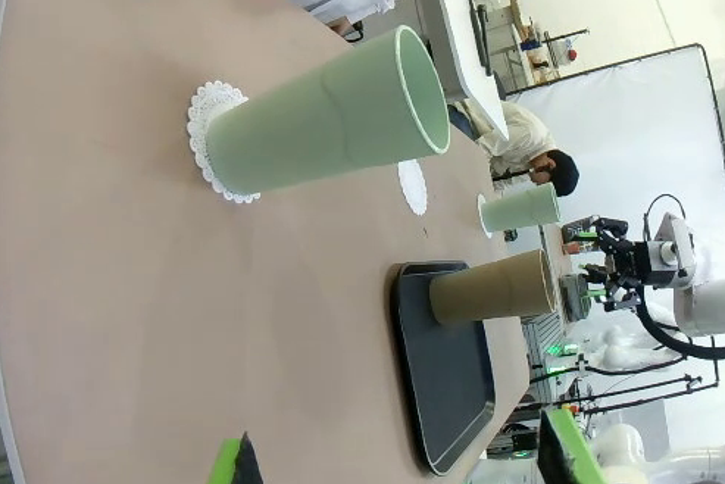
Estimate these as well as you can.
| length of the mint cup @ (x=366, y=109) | 0.172 m |
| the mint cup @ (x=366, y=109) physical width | 0.069 m |
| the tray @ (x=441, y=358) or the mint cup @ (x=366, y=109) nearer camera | the mint cup |
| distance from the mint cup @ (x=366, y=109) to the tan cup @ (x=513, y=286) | 0.407 m |
